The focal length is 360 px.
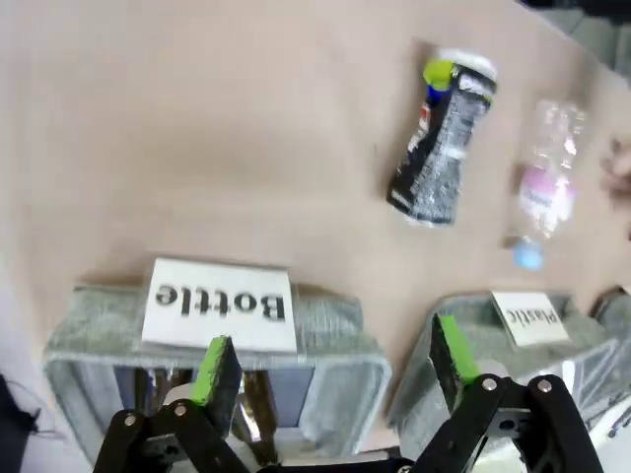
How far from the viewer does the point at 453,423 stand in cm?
7.8

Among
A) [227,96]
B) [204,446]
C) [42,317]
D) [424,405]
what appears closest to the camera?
[204,446]

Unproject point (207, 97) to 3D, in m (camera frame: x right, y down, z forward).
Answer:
(-0.075, -0.101, 0.227)

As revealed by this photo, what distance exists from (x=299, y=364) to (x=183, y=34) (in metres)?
0.244

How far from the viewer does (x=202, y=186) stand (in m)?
0.254

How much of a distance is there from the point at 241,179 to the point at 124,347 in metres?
0.146

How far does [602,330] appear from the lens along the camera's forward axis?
36.3 cm

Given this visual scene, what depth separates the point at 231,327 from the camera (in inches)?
9.52

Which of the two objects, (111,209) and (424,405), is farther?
(424,405)

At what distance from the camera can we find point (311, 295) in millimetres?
320

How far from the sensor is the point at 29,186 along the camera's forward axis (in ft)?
0.701

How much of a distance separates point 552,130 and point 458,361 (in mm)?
301

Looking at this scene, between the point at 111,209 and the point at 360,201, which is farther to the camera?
the point at 360,201

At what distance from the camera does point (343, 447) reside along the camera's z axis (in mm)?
345

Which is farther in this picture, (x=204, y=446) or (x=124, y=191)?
(x=124, y=191)

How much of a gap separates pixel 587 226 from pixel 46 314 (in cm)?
64.1

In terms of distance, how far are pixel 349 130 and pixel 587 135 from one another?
0.307 m

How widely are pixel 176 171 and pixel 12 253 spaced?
174 mm

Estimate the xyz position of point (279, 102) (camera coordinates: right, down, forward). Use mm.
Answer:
(-26, -99, 242)

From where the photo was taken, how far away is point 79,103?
202 mm

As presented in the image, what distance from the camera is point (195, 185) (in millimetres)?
253

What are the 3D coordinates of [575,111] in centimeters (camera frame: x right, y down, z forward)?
(26.1, -13.1, 27.5)

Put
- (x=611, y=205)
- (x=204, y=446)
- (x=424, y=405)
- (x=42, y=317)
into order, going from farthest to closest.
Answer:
(x=611, y=205) > (x=424, y=405) > (x=42, y=317) > (x=204, y=446)
